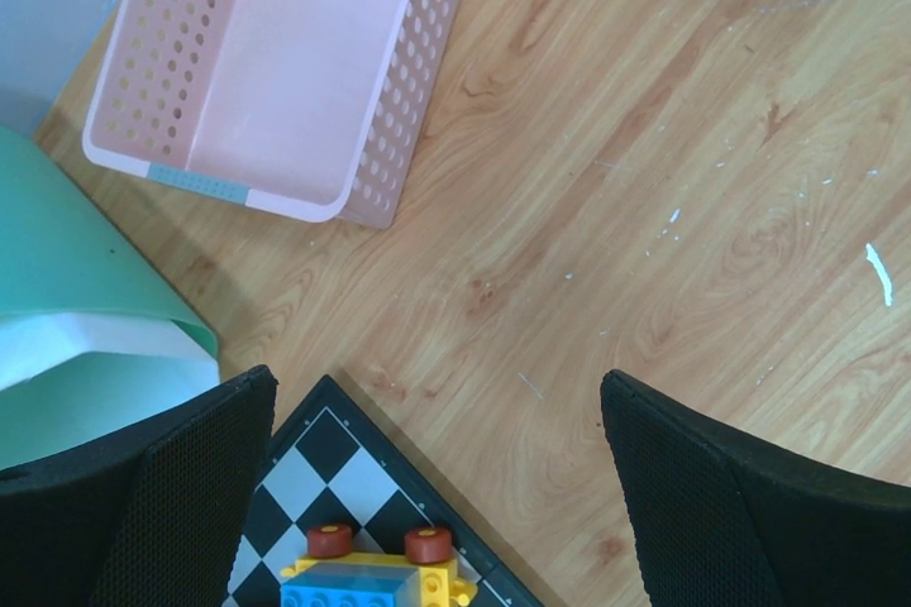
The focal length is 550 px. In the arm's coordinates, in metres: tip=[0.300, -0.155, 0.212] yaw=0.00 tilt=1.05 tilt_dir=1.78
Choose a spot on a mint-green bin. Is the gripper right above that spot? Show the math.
Mint-green bin: at (55, 344)
Spot straight below the gripper: (547, 383)
Gap right in the image ≈ -0.212 m
Gap up in the image ≈ 0.013 m
Image right, in the arm's axes = (cos(yaw), sin(yaw)) = (cos(0.00), sin(0.00)) = (1.000, 0.000)
Image up, in the arm's axes = (-sin(yaw), cos(yaw)) = (0.000, 1.000)
Move = gap right × image right + gap up × image up = -0.212 × (1.000, 0.000) + 0.013 × (0.000, 1.000) = (-0.212, 0.013) m
Goal = tip + move = (0.300, -0.155) + (-0.212, 0.013) = (0.088, -0.142) m
Distance to move = √((-0.212)² + 0.013²) = 0.212 m
Lined up (within 0.02 m)? 0.212 ≥ 0.02, so no
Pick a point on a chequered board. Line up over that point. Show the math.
Chequered board: at (340, 477)
Spot straight below the gripper: (547, 383)
Gap right in the image ≈ -0.129 m
Gap up in the image ≈ -0.062 m
Image right, in the arm's axes = (cos(yaw), sin(yaw)) = (cos(0.00), sin(0.00)) = (1.000, 0.000)
Image up, in the arm's axes = (-sin(yaw), cos(yaw)) = (0.000, 1.000)
Move = gap right × image right + gap up × image up = -0.129 × (1.000, 0.000) + (-0.062) × (0.000, 1.000) = (-0.129, -0.062) m
Goal = tip + move = (0.300, -0.155) + (-0.129, -0.062) = (0.171, -0.217) m
Distance to move = √((-0.129)² + (-0.062)²) = 0.143 m
Lined up before moving (within 0.02 m)? 0.143 ≥ 0.02, so no
